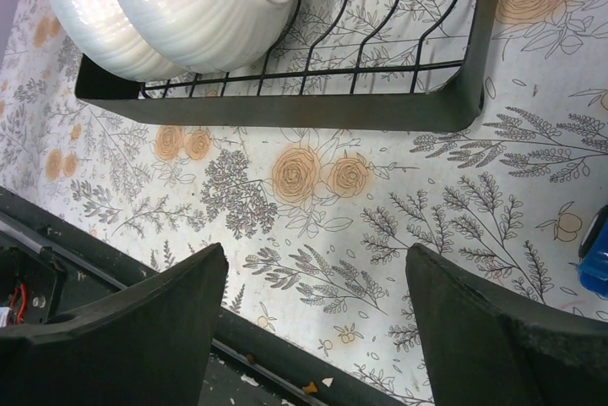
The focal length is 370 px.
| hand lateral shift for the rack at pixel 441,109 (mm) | right by 55 |
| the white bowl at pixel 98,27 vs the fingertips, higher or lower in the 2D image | higher |
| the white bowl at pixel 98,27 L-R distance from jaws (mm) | left by 133 |
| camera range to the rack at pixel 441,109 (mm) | 159 |
